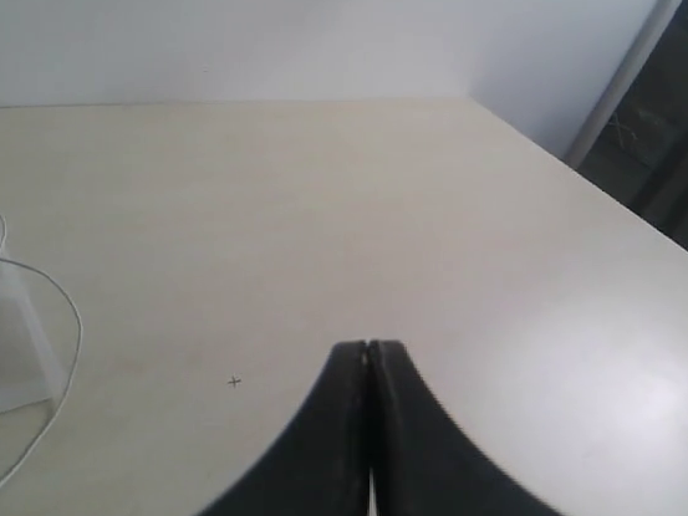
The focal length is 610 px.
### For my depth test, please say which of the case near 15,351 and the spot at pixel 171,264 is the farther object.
the spot at pixel 171,264

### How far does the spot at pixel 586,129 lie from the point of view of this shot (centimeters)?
The spot at pixel 586,129 sits about 149.9 cm away.

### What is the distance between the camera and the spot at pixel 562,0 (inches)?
The spot at pixel 562,0 sits about 42.0 in away.

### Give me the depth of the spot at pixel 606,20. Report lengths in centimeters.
Its depth is about 120.9 cm.

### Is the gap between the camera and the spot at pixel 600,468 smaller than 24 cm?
No

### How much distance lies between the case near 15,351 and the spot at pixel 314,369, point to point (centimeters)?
About 20.3 cm, straight-line.

